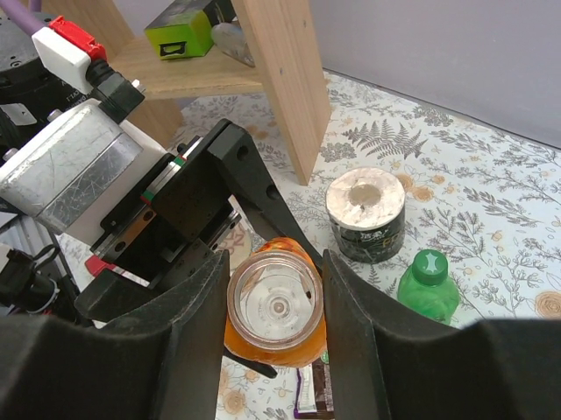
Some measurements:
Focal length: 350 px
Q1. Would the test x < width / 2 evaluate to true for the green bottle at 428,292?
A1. no

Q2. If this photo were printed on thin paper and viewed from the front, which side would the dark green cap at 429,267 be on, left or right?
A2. right

